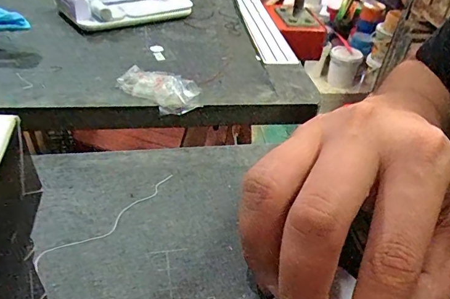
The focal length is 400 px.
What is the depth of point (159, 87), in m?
0.274
